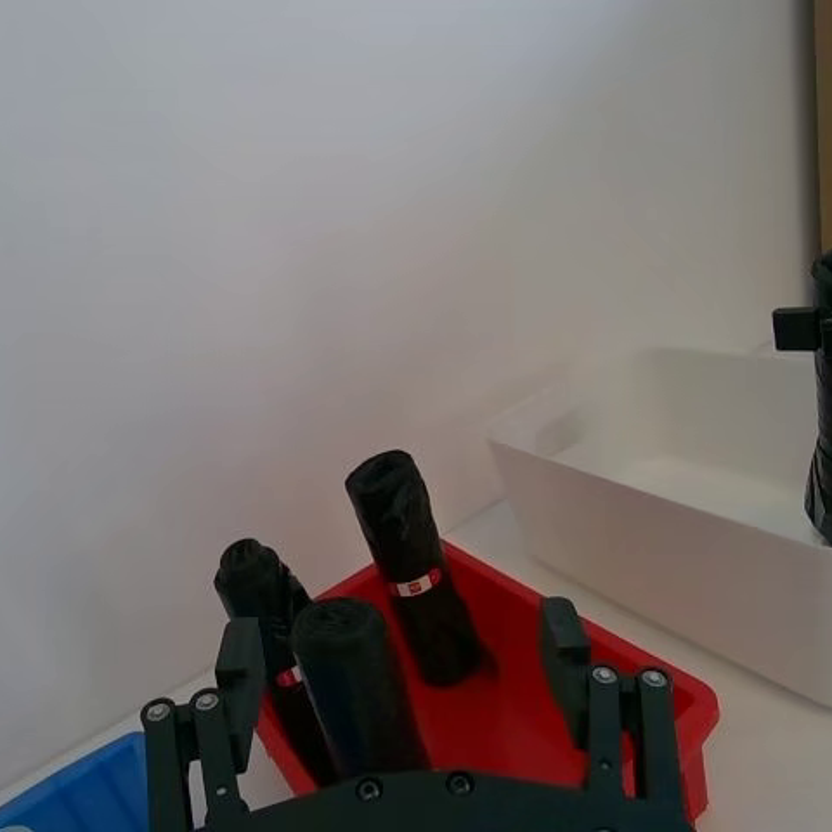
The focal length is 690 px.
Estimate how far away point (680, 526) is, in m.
0.38
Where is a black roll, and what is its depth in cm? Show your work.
Location: (354, 687)
Edge pixels: (312, 703), (401, 674)
Span in the image = √((401 - 312)² + (703 - 674)²) = 94 px
True span ≈ 3.9 cm
Depth = focal length · true span / span in the image = 690 · 3.9 / 94 = 28.6 cm
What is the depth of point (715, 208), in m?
0.73
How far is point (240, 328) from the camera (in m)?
0.50
